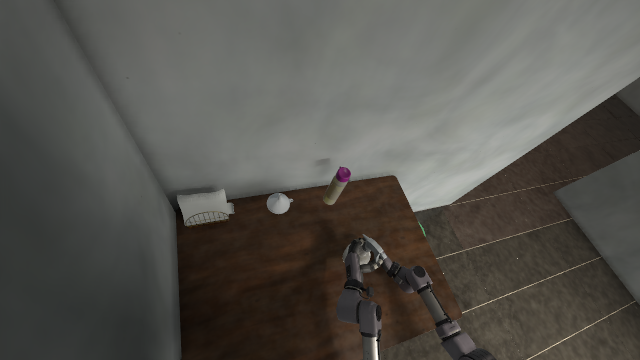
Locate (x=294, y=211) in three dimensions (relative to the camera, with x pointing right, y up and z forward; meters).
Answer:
(-0.112, -0.139, 1.155)

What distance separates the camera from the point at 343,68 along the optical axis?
0.687m

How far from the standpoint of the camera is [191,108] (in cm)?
66.0

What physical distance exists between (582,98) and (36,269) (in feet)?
6.277

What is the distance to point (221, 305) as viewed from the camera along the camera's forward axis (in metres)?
0.911

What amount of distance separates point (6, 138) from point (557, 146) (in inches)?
176.20

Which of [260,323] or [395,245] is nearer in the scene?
[260,323]

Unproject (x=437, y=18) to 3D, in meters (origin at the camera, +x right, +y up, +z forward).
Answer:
(0.285, 0.392, 0.637)

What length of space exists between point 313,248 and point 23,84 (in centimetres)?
93.1

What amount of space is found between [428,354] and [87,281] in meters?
1.954

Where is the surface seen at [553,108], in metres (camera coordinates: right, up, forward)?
(1.124, 0.344, 1.261)

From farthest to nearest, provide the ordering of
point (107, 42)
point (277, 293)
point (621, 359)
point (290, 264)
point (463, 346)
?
point (621, 359) > point (290, 264) > point (277, 293) > point (463, 346) > point (107, 42)

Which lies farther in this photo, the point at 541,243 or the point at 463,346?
the point at 541,243

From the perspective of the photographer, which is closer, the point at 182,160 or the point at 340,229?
the point at 182,160

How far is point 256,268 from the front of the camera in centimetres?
99.8

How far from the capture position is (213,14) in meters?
0.490

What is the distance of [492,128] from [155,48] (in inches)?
54.06

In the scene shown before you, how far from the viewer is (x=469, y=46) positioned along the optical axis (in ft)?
2.454

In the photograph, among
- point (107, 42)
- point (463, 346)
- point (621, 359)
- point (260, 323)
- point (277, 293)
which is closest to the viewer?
point (107, 42)

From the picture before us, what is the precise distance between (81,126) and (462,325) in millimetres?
2292

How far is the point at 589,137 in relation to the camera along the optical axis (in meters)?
3.563

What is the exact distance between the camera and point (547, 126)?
143.7 centimetres

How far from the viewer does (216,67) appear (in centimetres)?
58.3
